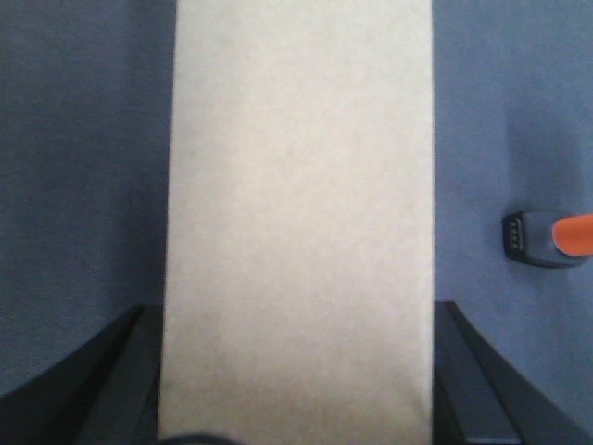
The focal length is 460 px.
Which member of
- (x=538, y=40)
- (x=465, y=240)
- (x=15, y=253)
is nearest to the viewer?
(x=15, y=253)

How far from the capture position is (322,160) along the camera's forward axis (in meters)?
0.09

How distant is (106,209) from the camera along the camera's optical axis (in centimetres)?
23.9

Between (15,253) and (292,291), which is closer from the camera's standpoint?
(292,291)

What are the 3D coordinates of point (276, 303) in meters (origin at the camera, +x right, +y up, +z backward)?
(-0.002, -0.018, -0.082)

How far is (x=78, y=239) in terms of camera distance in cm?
23.1

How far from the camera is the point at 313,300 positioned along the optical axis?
0.268 feet

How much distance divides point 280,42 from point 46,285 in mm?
191

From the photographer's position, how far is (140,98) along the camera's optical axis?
0.835 ft

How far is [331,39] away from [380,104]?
1.6 centimetres

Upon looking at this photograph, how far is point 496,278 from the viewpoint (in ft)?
1.09

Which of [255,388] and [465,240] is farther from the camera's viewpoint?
[465,240]

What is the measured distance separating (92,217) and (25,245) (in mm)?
32

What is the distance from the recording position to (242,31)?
0.09 meters

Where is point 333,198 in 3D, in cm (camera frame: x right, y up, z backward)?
(0.8, 0.1, -8.4)

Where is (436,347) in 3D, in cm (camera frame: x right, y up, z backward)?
(2.8, -2.7, -8.6)

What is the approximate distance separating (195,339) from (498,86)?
36.0 centimetres

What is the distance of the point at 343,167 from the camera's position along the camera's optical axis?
0.09m

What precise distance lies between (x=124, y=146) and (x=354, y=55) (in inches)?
7.42

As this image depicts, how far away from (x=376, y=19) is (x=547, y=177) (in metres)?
0.34

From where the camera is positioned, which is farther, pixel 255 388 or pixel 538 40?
pixel 538 40

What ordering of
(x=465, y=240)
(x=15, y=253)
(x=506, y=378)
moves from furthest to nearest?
(x=465, y=240) → (x=15, y=253) → (x=506, y=378)

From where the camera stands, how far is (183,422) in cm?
8.0
